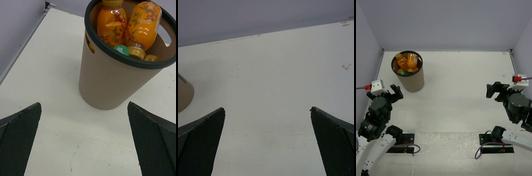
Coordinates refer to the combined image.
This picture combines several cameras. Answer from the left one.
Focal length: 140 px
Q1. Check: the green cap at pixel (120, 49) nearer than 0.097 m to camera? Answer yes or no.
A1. No.

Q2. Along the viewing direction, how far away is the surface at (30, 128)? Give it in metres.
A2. 0.127

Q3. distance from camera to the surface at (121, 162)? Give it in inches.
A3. 14.5

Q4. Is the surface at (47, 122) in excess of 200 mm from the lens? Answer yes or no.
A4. Yes.

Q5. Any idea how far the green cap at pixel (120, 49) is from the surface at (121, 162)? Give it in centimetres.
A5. 29.4

